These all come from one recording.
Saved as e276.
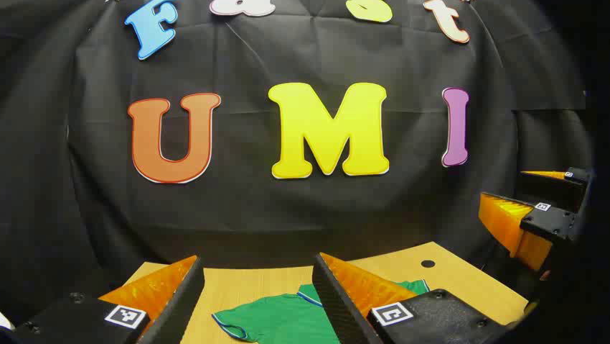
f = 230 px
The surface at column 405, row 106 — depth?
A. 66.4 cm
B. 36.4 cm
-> A
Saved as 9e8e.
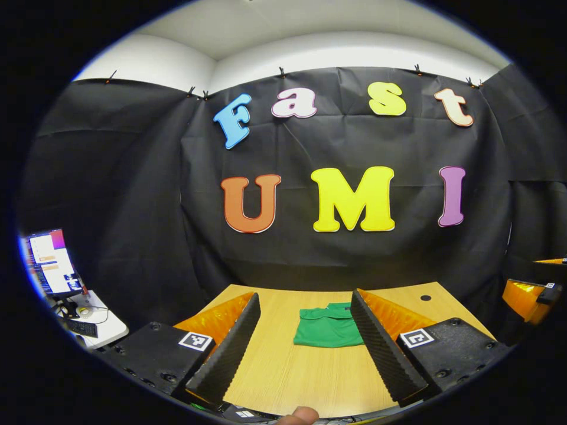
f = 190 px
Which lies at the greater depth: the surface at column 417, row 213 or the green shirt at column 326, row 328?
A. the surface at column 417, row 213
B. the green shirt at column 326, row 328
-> A
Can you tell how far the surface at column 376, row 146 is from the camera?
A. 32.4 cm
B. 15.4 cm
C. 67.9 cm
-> C
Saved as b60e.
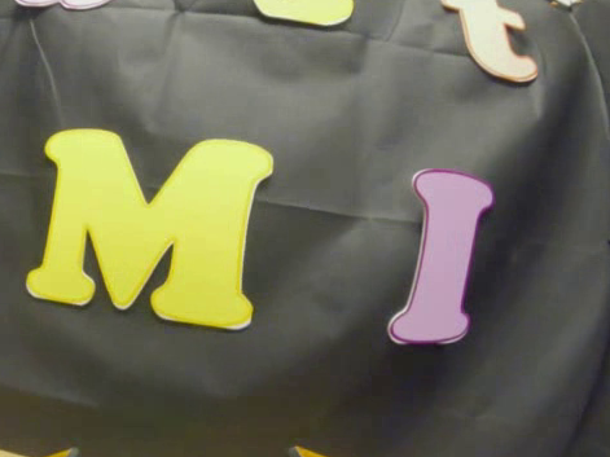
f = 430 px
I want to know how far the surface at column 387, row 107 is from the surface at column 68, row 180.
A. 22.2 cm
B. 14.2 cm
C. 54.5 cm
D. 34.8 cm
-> C
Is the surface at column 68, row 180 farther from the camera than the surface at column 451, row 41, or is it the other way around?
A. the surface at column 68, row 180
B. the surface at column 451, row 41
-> B
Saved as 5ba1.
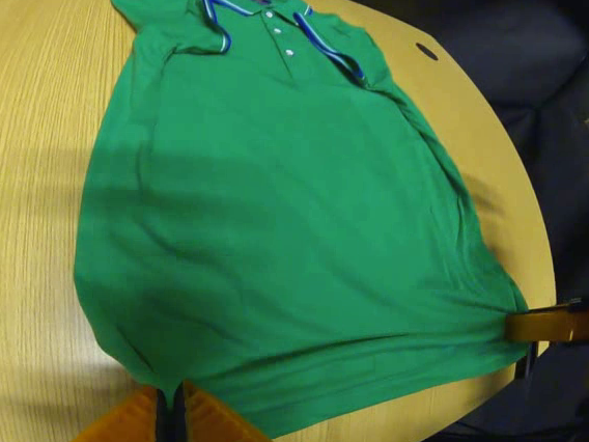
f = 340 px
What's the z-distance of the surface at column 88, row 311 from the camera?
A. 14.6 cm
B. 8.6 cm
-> A
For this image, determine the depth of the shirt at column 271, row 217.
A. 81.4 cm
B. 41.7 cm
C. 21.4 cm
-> C
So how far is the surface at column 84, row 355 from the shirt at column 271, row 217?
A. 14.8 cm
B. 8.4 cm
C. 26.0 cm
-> A
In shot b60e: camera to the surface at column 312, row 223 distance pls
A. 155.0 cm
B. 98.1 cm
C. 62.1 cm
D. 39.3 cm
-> C
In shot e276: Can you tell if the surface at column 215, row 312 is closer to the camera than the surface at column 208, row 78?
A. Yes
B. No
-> A
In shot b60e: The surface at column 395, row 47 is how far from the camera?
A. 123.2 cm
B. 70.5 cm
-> B
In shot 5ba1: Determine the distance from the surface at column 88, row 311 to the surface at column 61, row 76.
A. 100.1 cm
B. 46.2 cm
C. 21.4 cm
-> C
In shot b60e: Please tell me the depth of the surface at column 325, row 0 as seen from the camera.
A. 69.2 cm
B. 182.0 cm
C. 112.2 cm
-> A
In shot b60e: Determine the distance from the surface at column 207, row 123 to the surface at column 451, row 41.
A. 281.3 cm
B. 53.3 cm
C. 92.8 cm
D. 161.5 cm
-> B
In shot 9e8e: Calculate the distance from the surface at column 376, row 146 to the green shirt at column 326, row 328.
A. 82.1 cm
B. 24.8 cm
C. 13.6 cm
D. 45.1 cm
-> A
